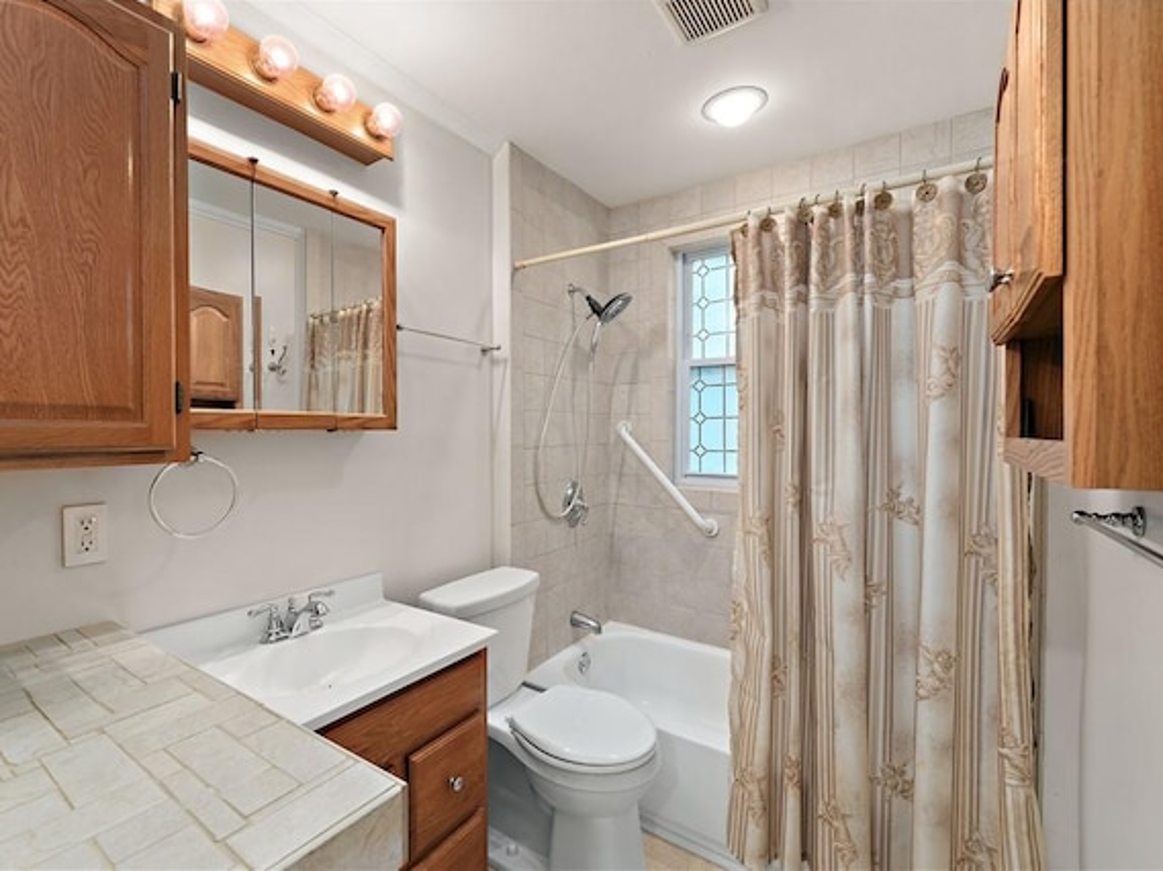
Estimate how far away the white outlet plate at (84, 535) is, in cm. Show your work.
Edges: (84, 503), (84, 566)
True span ≈ 13.0 cm
Span in pixels = 566 - 503 = 63 px
Focal length ≈ 560 px
Distance from the camera = focal length * true span / span in pixels = 560 * 13.0 / 63 = 115.6 cm
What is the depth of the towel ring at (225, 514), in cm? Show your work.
Edges: (147, 494), (240, 494)
True span ≈ 21.9 cm
Span in pixels = 240 - 147 = 93 px
Distance from the camera = focal length * true span / span in pixels = 560 * 21.9 / 93 = 131.9 cm
